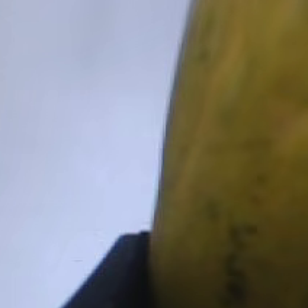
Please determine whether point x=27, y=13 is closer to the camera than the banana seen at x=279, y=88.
No
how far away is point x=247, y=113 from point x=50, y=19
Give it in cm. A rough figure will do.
20 cm
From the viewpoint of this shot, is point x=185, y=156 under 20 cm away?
Yes
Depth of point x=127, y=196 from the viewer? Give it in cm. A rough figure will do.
28 cm
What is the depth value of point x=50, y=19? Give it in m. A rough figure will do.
0.27 m
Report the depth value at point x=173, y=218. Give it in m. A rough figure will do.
0.10 m
